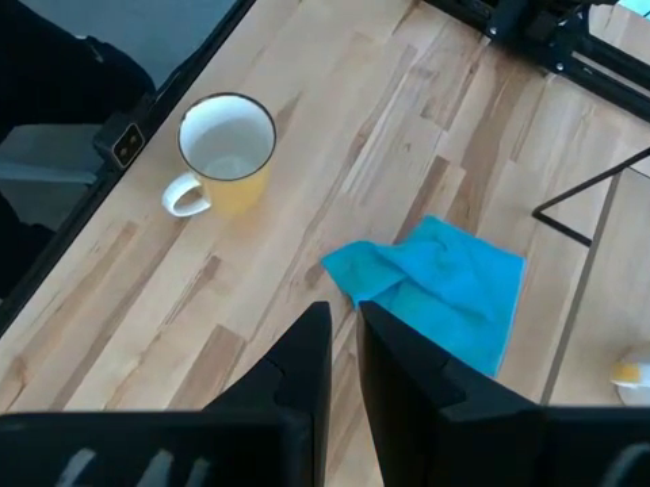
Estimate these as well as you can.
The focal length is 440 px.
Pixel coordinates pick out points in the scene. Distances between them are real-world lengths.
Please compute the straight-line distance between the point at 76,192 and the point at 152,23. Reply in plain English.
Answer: ~711 mm
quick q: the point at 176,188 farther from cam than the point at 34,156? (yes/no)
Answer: no
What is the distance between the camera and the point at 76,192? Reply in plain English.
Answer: Its depth is about 1317 mm.
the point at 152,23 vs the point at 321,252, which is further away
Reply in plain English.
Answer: My answer is the point at 152,23.
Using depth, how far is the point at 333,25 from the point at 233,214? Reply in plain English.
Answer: Around 316 mm.
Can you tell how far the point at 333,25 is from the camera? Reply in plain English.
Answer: About 619 mm.
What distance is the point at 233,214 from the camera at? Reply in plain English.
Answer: Maybe 513 mm.
